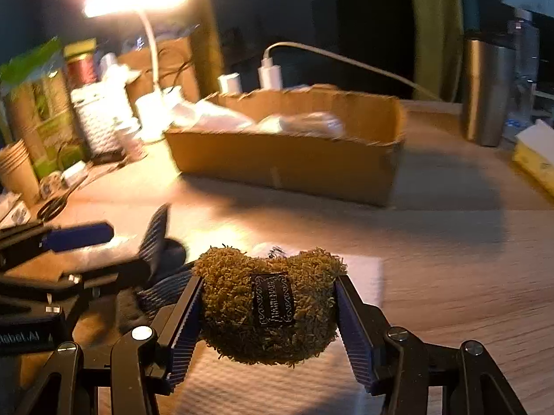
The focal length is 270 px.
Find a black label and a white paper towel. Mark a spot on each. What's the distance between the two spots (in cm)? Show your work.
Black label: pixel (269, 304), depth: about 10.0 cm
White paper towel: pixel (273, 414), depth: about 11.6 cm
Difference across the image: about 7.4 cm
Depth difference = 11.6 - 10.0 = 1.6 cm
Total distance = sqrt(difference across the image^2 + depth difference^2) = sqrt(7.4^2 + 1.6^2) = 7.6 cm
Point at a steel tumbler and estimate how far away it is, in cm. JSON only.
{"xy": [486, 88], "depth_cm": 24.5}
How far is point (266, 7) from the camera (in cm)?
68.5
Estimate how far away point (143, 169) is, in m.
0.370
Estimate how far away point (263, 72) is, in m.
0.467
